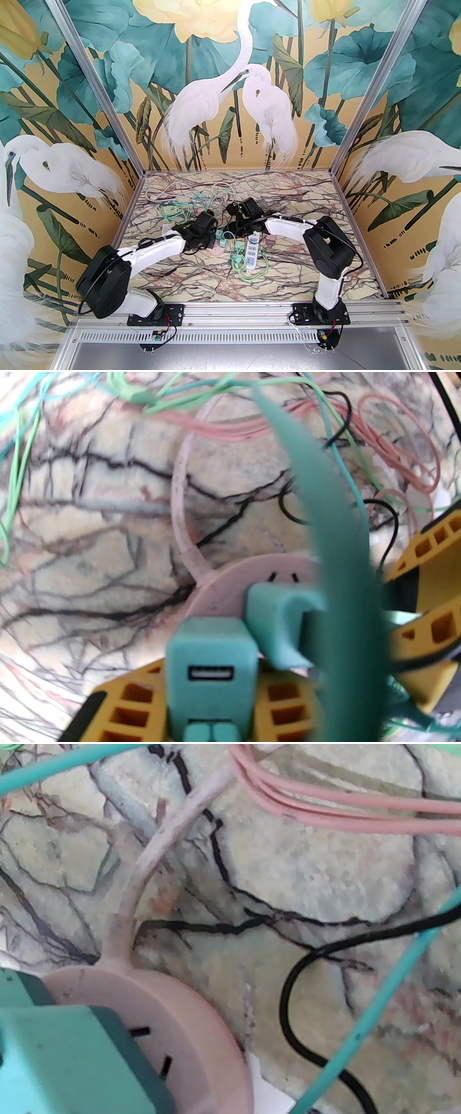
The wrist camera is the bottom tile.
Between the point at [259, 944] and the pink socket at [207, 1084], the one that comes first in depth is the pink socket at [207, 1084].
From the viewpoint of this photo, the point at [53, 814] is 20.2 cm away.
Looking through the camera, the point at [111, 852] is about 18.2 cm away.
The point at [301, 956] sits 14.2 cm from the camera.
The picture puts the point at [136, 1028] at a depth of 12.8 cm.
